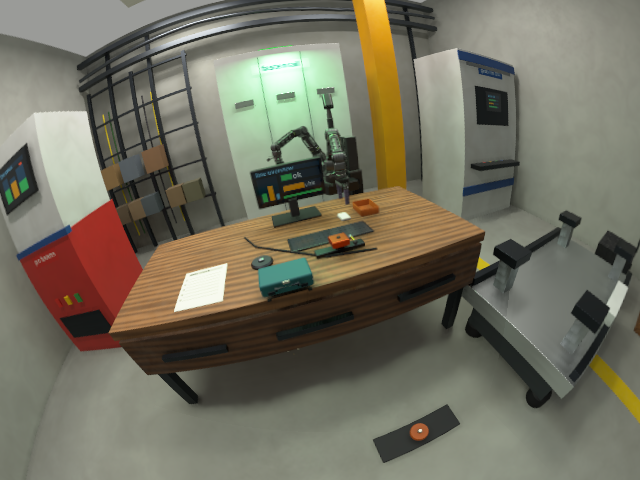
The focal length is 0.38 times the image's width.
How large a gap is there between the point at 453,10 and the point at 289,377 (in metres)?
5.760

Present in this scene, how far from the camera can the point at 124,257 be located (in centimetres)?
196.4

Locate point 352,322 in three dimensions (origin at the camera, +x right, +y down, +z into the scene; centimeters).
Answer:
(15.9, 40.3, 114.1)

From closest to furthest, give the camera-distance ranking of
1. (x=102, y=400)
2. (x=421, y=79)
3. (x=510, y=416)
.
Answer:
1. (x=510, y=416)
2. (x=102, y=400)
3. (x=421, y=79)

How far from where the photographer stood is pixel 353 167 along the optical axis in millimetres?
2025

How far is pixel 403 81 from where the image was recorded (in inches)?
150.28

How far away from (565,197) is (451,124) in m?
1.972

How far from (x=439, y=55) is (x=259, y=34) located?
278.4cm

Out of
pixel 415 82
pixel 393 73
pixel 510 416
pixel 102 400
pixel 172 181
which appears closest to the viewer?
pixel 510 416

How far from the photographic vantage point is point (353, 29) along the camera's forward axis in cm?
317.9

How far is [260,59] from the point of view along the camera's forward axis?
1.813 m

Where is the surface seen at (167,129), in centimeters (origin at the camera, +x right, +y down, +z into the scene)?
(-251.6, -182.3, 320.1)

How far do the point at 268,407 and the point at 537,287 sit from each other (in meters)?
1.889

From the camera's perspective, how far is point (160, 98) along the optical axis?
109.08 inches

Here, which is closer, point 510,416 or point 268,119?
point 510,416

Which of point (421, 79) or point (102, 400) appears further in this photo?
point (421, 79)

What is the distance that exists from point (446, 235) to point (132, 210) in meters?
4.252

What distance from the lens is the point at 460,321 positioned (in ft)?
5.207

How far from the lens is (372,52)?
212.0 cm

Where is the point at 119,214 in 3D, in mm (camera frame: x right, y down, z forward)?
(-3344, -425, 3102)

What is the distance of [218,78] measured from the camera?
1.793 m

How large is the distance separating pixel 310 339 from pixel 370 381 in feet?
1.916
